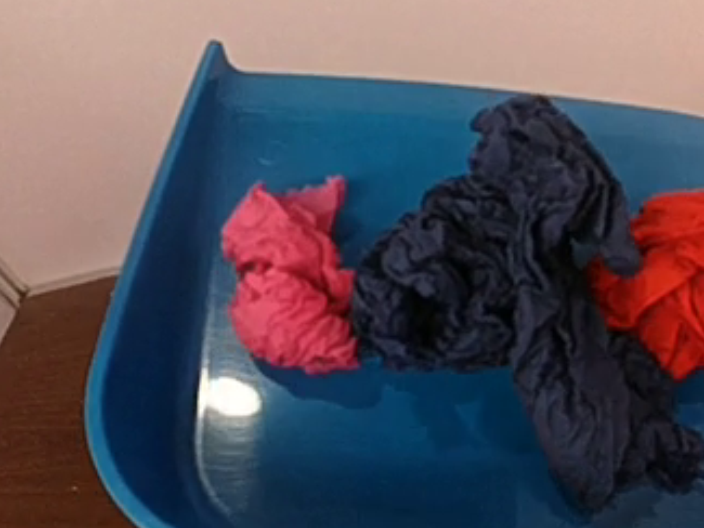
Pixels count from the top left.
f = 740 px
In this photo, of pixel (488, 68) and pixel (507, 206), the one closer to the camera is pixel (507, 206).
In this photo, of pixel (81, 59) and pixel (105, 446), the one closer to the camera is pixel (105, 446).
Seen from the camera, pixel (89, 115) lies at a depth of 0.74 metres.
